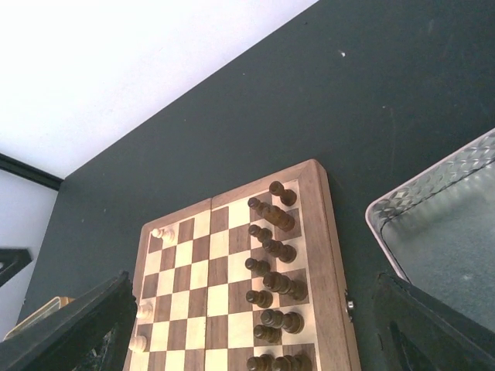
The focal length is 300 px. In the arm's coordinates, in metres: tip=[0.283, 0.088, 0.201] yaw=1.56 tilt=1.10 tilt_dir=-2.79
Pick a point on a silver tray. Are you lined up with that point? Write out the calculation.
Silver tray: at (431, 226)
Where the gripper would land, going straight down: (396, 335)
Gap right in the picture ≈ 0.046 m
Gap up in the picture ≈ 0.080 m
Picture right, in the arm's axes = (cos(yaw), sin(yaw)) = (cos(1.56), sin(1.56)) = (0.011, 1.000)
Picture up, in the arm's axes = (-sin(yaw), cos(yaw)) = (-1.000, 0.011)
Move = gap right * picture right + gap up * picture up = 0.046 * (0.011, 1.000) + 0.080 * (-1.000, 0.011) = (-0.079, 0.047) m
New position = tip + move = (0.283, 0.088) + (-0.079, 0.047) = (0.204, 0.135) m
Distance to move = sqrt((-0.079)^2 + 0.047^2) = 0.092 m
Lined up (within 0.02 m)? 0.092 >= 0.02, so no
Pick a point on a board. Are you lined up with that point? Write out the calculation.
Board: at (195, 281)
Where the gripper would land, going straight down: (396, 335)
Gap right in the picture ≈ -0.198 m
Gap up in the picture ≈ 0.063 m
Picture right, in the arm's axes = (cos(yaw), sin(yaw)) = (cos(1.56), sin(1.56)) = (0.011, 1.000)
Picture up, in the arm's axes = (-sin(yaw), cos(yaw)) = (-1.000, 0.011)
Move = gap right * picture right + gap up * picture up = -0.198 * (0.011, 1.000) + 0.063 * (-1.000, 0.011) = (-0.065, -0.197) m
New position = tip + move = (0.283, 0.088) + (-0.065, -0.197) = (0.218, -0.109) m
Distance to move = sqrt((-0.065)^2 + (-0.197)^2) = 0.207 m
Lined up (within 0.02 m)? 0.207 >= 0.02, so no
